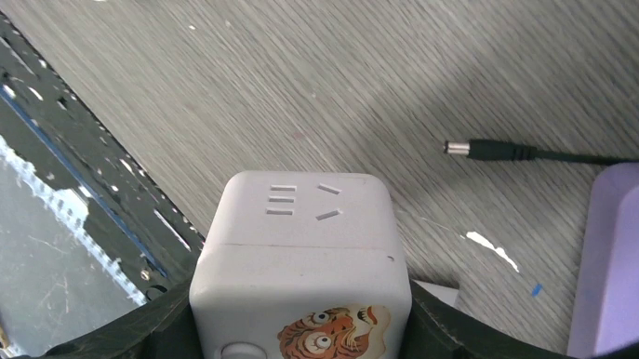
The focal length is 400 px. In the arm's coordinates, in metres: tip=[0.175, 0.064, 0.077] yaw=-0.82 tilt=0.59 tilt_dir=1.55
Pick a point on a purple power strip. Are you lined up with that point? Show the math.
Purple power strip: at (633, 251)
Going straight down, the gripper lands at: (366, 204)
Error right in the picture ≈ 0.101 m
Error up in the picture ≈ 0.020 m (measured parallel to the ground, though from here the point appears below the landing spot)
Picture right, in the arm's axes = (cos(yaw), sin(yaw)) = (cos(-0.82), sin(-0.82)) = (0.682, -0.731)
Picture up, in the arm's axes = (-sin(yaw), cos(yaw)) = (0.731, 0.682)
Move = error right * picture right + error up * picture up = 0.101 * (0.682, -0.731) + 0.020 * (0.731, 0.682) = (0.084, -0.060) m
New position = tip + move = (0.175, 0.064) + (0.084, -0.060) = (0.259, 0.004) m
Distance to move = sqrt(0.084^2 + (-0.060)^2) = 0.103 m
Lined up (within 0.02 m)? 0.103 >= 0.02, so no
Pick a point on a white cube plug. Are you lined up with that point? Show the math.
White cube plug: at (301, 279)
Going straight down, the gripper lands at: (366, 204)
Error right in the picture ≈ 0.020 m (measured parallel to the ground, though from here the point appears left of the landing spot)
Error up in the picture ≈ 0.028 m (measured parallel to the ground, though from here the point appears below the landing spot)
Picture right, in the arm's axes = (cos(yaw), sin(yaw)) = (cos(-0.82), sin(-0.82)) = (0.682, -0.731)
Picture up, in the arm's axes = (-sin(yaw), cos(yaw)) = (0.731, 0.682)
Move = error right * picture right + error up * picture up = 0.020 * (0.682, -0.731) + 0.028 * (0.731, 0.682) = (0.034, 0.004) m
New position = tip + move = (0.175, 0.064) + (0.034, 0.004) = (0.209, 0.068) m
Distance to move = sqrt(0.034^2 + 0.004^2) = 0.034 m
Lined up (within 0.02 m)? 0.034 >= 0.02, so no
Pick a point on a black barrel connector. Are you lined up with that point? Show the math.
Black barrel connector: at (478, 150)
Going straight down, the gripper lands at: (366, 204)
Error right in the picture ≈ 0.049 m
Error up in the picture ≈ 0.038 m
Picture right, in the arm's axes = (cos(yaw), sin(yaw)) = (cos(-0.82), sin(-0.82)) = (0.682, -0.731)
Picture up, in the arm's axes = (-sin(yaw), cos(yaw)) = (0.731, 0.682)
Move = error right * picture right + error up * picture up = 0.049 * (0.682, -0.731) + 0.038 * (0.731, 0.682) = (0.061, -0.010) m
New position = tip + move = (0.175, 0.064) + (0.061, -0.010) = (0.236, 0.054) m
Distance to move = sqrt(0.061^2 + (-0.010)^2) = 0.062 m
Lined up (within 0.02 m)? 0.062 >= 0.02, so no
